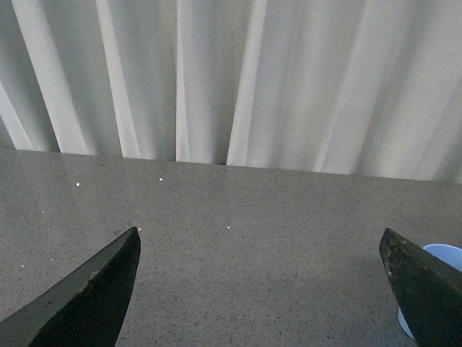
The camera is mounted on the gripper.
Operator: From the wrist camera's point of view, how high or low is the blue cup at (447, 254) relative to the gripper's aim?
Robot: Down: 170 millimeters
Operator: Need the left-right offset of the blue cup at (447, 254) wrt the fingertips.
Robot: Right: 240 millimeters
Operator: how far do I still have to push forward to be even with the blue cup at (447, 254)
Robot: Approx. 161 millimeters
